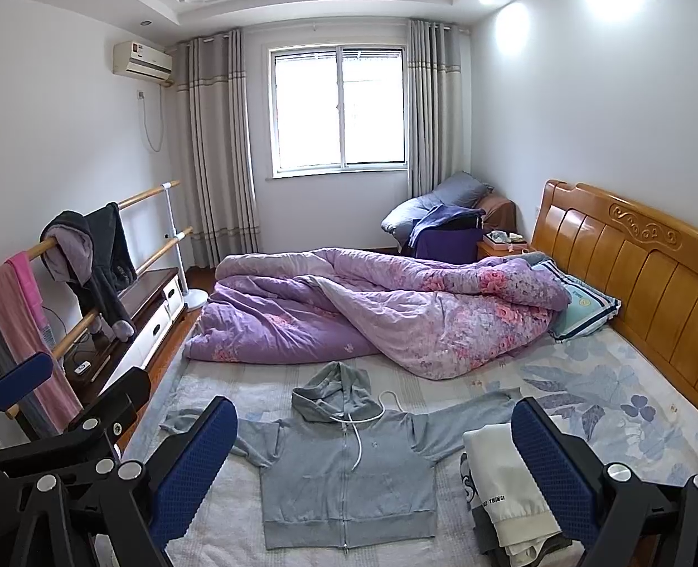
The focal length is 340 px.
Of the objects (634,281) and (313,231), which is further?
(313,231)

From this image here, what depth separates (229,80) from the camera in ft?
9.66

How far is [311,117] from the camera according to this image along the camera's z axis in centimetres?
341.6

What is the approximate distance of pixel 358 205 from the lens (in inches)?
143.74

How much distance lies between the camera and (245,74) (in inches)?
117.02

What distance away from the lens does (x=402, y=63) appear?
3.14 metres

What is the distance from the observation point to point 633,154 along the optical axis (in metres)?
1.26

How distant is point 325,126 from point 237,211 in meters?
1.31

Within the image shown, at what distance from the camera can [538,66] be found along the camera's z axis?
6.395 ft

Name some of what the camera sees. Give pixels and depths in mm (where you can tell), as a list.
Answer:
- crumpled purple floral quilt [372,310]: 1379 mm
- headboard [667,287]
- drying rack [72,340]
- pillow [586,304]: 1411 mm
- light grey zip hoodie [347,476]: 846 mm

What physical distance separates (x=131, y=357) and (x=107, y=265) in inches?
23.56

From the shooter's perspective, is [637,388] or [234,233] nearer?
[637,388]

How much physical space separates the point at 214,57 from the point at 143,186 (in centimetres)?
152.4

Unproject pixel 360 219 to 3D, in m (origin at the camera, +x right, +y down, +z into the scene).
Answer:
(0.120, -0.689, 3.695)

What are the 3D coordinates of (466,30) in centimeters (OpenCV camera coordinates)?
(125.0, -287.1, 292.8)

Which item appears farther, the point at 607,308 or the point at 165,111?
the point at 165,111

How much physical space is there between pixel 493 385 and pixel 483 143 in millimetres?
2858

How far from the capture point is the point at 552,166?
2.09m
